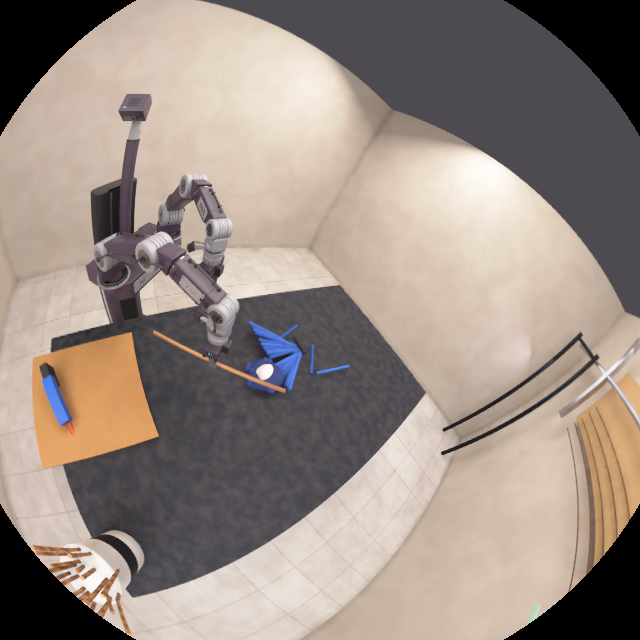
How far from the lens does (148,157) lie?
1.132m

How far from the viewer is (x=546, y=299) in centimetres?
136.9

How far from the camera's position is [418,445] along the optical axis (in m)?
1.915

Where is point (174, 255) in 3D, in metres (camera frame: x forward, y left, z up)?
(0.432, 0.343, 0.152)

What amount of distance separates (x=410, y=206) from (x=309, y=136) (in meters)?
1.423

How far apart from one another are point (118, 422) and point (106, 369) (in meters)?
0.219

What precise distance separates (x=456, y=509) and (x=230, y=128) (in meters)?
3.866

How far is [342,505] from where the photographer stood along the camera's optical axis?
1.238m

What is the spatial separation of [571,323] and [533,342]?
503mm

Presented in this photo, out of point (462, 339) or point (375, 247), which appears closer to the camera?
point (462, 339)

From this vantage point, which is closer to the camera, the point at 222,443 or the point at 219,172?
the point at 222,443

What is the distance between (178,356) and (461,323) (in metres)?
2.529

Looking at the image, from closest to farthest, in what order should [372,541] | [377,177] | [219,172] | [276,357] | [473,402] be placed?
[276,357]
[372,541]
[219,172]
[473,402]
[377,177]

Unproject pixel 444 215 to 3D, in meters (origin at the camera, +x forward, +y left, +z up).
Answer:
(1.989, -1.366, 1.146)

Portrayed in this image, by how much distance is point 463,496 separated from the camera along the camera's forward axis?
1.201m

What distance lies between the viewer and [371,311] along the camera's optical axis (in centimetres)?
294.9

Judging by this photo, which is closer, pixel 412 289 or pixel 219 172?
pixel 219 172

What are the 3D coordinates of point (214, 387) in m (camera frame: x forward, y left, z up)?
(0.787, 0.419, -0.268)

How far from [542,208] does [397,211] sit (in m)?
1.730

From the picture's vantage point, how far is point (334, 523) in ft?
3.653

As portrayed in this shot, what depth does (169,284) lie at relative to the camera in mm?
1802

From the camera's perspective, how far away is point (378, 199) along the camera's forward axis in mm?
2501

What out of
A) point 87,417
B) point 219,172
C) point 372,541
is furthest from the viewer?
point 219,172
